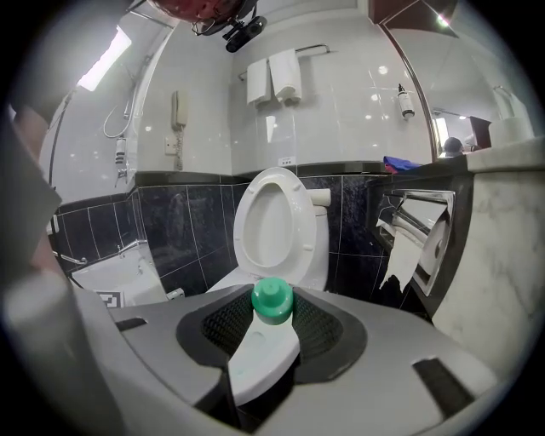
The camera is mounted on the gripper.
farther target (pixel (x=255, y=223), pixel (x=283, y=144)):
pixel (x=283, y=144)
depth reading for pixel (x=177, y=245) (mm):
528
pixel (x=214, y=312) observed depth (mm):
58
